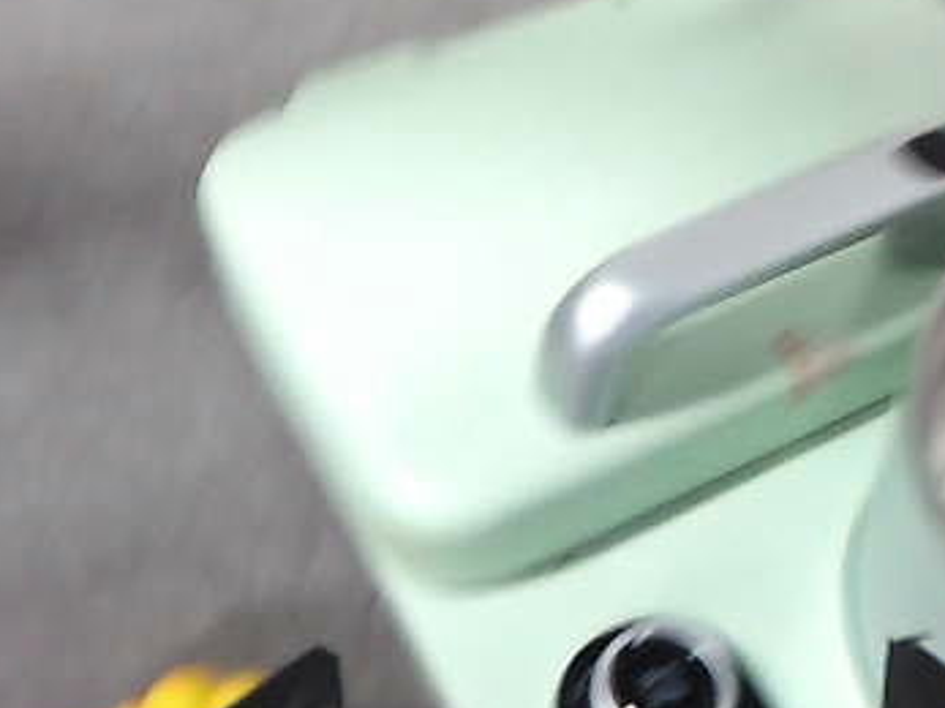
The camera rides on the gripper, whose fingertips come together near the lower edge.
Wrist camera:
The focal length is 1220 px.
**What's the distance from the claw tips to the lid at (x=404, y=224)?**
24.8cm

